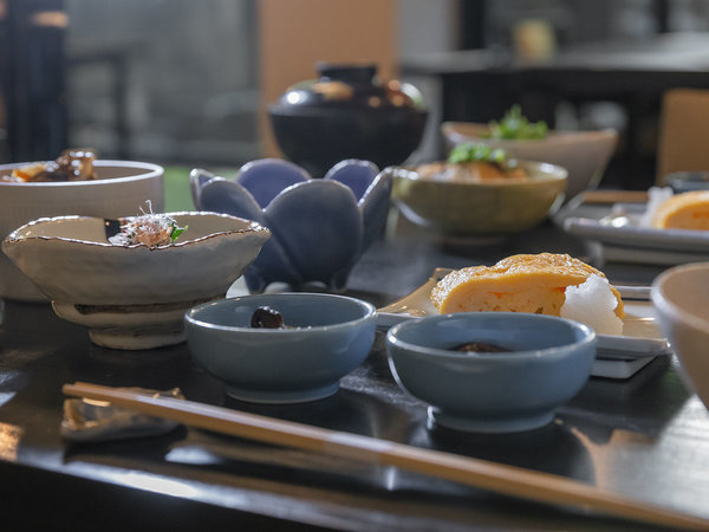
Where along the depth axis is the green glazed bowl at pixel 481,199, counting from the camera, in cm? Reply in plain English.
Relative to the camera, the green glazed bowl at pixel 481,199 sits at a depth of 83.9 centimeters.

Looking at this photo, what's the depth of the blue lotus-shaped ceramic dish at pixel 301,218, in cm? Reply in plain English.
From the lens, the blue lotus-shaped ceramic dish at pixel 301,218 is about 70.0 centimeters away.

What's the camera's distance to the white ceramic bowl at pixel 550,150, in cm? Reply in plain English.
The distance from the camera to the white ceramic bowl at pixel 550,150 comes out to 97.6 centimeters.

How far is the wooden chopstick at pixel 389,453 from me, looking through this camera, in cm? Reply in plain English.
In this image, the depth of the wooden chopstick at pixel 389,453 is roughly 48.1 centimeters.

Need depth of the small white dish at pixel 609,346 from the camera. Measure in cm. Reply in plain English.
The estimated depth of the small white dish at pixel 609,346 from the camera is 57.5 centimeters.

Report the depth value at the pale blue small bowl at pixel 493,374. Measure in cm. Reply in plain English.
The image puts the pale blue small bowl at pixel 493,374 at a depth of 51.4 centimeters.

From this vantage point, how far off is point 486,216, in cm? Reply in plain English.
Seen from the camera, point 486,216 lies at a depth of 84.4 centimeters.

